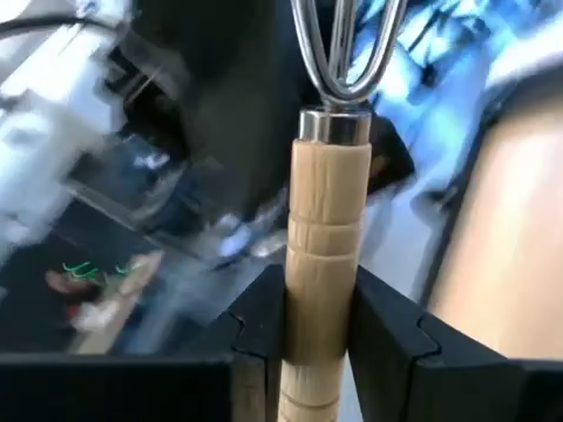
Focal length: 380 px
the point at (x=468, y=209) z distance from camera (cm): 56.7
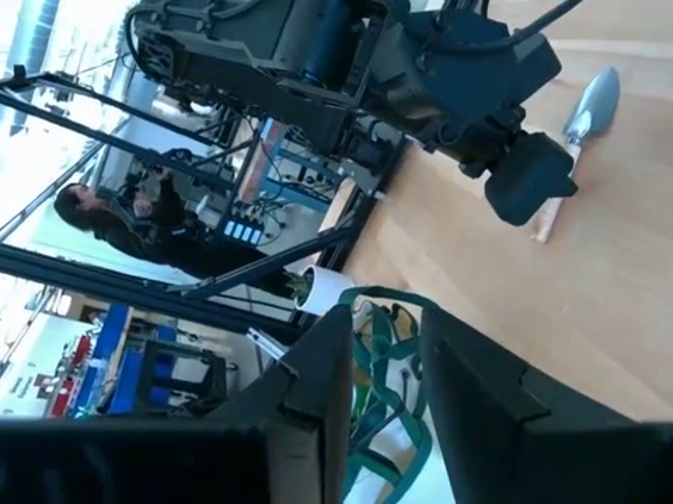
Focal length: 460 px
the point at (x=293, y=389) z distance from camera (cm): 6.6
